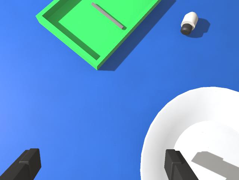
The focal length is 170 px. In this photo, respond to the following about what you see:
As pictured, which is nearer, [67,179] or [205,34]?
[67,179]

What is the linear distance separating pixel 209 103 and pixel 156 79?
3.41 inches

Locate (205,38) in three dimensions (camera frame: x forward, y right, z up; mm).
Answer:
(305, 151, 90)

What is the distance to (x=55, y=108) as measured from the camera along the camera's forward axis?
0.820 feet

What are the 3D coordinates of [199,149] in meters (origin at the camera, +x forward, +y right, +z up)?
(0.255, 0.118, -0.086)

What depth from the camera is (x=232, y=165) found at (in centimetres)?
25.5

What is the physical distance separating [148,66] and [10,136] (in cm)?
22.5

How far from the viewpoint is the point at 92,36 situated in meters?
0.279

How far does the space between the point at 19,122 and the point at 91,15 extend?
197 mm

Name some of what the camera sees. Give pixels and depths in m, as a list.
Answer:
- plug [189,23]: 0.286 m
- plate [196,135]: 0.259 m
- tray [94,24]: 0.284 m

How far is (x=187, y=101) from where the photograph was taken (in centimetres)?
25.5

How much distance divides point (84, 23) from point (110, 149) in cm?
19.9

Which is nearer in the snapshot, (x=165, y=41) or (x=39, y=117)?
(x=39, y=117)

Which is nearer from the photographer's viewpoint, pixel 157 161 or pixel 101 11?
pixel 157 161

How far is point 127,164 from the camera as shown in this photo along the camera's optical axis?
243mm

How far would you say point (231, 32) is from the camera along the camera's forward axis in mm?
314

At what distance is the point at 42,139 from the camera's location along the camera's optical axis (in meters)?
0.239

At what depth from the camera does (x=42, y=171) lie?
0.230 metres
